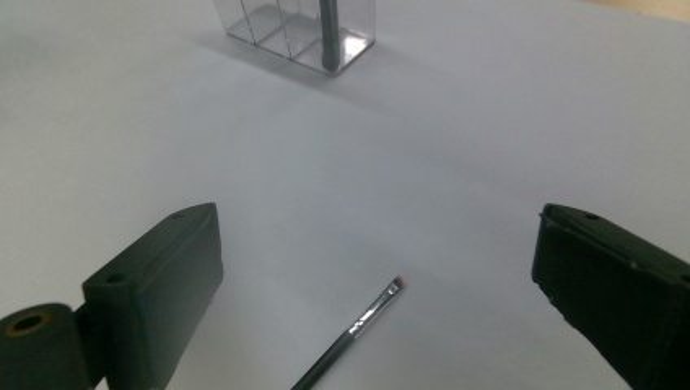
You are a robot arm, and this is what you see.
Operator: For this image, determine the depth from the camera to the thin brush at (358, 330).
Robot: It's roughly 6.3 in from the lens.
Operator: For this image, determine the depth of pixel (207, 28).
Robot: It's roughly 12.6 in from the lens.
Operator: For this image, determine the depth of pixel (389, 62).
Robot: It's roughly 10.5 in from the lens.
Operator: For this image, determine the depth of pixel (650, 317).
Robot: It's roughly 2.5 in from the lens.
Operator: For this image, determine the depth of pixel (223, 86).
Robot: It's roughly 10.6 in from the lens.
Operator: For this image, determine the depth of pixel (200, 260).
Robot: It's roughly 3.1 in from the lens.
